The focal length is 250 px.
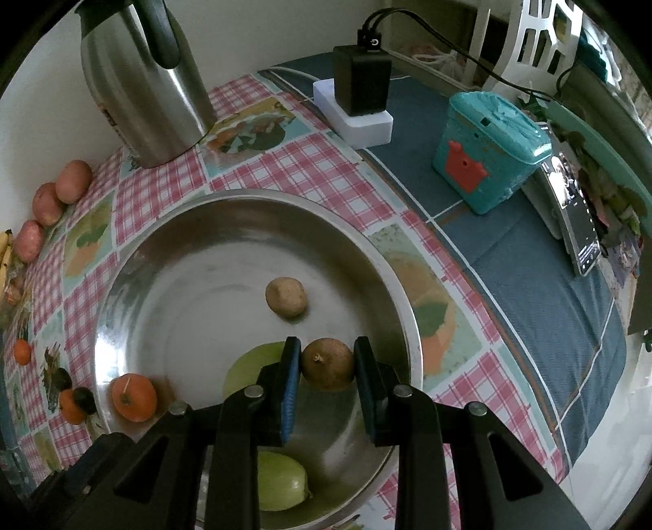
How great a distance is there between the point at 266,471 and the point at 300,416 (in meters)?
0.043

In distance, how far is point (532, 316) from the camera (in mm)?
149

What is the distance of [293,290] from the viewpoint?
0.146 metres

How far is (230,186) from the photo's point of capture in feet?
0.665

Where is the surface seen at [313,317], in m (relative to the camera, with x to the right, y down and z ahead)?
(-0.008, 0.024, 0.158)

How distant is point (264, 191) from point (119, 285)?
5.35 inches

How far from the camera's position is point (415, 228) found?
17.8 centimetres

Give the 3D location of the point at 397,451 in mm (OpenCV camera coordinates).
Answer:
(36, 85, 99)

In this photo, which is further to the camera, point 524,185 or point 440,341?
point 524,185

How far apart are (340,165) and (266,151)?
0.248 feet

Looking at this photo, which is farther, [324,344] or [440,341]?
[440,341]

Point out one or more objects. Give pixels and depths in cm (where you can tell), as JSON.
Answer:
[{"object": "brown round fruit", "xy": [328, 367], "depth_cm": 10.4}, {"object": "green fruit", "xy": [253, 367]}, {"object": "black charger", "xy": [359, 94], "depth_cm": 16.7}, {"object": "phone", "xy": [579, 224]}, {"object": "teal box", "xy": [485, 151], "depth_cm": 13.3}]

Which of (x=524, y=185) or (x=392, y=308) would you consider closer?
(x=392, y=308)

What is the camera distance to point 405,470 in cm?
4.8

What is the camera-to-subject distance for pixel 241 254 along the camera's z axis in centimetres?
17.5

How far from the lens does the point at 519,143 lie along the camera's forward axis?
0.110 m

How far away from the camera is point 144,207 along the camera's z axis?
205 millimetres

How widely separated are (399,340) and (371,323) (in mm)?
24
